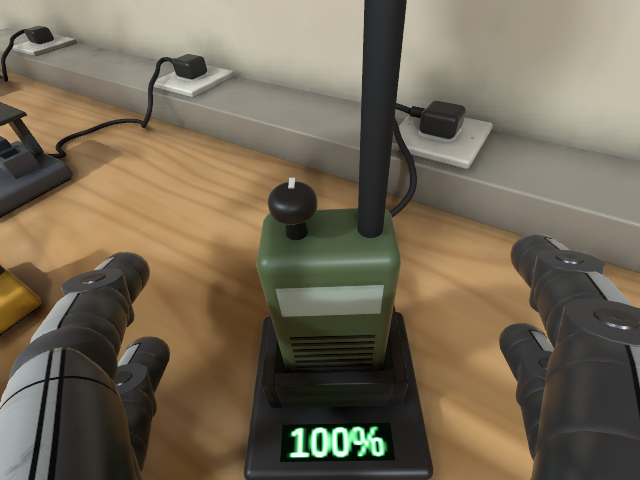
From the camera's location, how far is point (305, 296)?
0.452 ft

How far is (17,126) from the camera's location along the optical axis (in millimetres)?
393

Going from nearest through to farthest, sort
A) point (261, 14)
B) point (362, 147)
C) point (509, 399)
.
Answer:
point (362, 147)
point (509, 399)
point (261, 14)

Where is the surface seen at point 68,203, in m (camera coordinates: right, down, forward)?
(-0.282, -0.041, 0.386)

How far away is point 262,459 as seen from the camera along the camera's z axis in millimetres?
183

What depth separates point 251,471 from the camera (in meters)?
0.18

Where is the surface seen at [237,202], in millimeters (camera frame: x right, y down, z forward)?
(-89, -40, 370)

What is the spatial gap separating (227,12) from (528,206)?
433 millimetres

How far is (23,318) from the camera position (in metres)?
0.28

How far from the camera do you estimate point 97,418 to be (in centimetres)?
5.4

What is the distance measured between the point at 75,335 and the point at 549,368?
9.8 cm

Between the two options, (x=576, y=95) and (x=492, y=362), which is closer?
(x=492, y=362)

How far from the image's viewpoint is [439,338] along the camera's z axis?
0.25 meters

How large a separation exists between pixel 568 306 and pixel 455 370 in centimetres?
17.6

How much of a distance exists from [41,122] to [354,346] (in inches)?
24.83

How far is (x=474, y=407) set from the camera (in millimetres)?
214

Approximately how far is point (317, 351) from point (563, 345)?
0.12m

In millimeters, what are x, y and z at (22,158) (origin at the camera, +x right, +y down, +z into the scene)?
(-330, -90, 382)

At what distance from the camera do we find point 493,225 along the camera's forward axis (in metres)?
0.32

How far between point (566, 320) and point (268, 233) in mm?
100

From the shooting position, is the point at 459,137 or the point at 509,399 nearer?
the point at 509,399

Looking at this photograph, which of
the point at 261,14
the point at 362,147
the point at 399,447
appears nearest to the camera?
the point at 362,147

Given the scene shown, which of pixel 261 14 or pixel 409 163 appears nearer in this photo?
pixel 409 163
